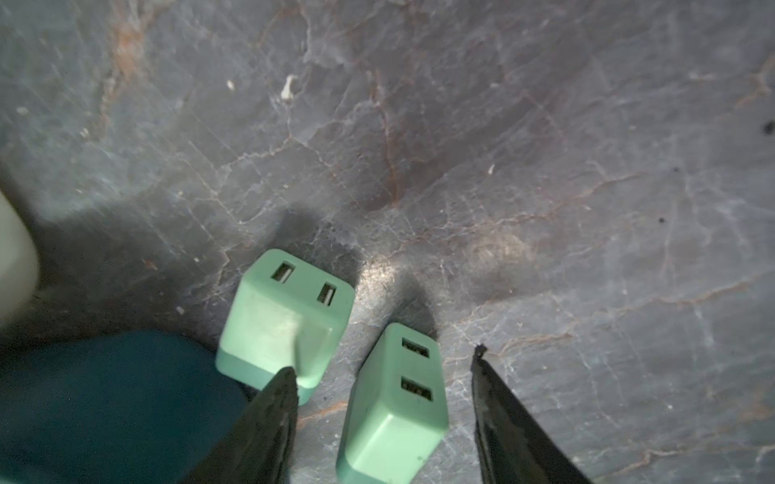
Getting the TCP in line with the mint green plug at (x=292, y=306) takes 3.1 centimeters left and 2.7 centimeters up.
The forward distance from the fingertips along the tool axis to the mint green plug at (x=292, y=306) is 1.0 centimeters.
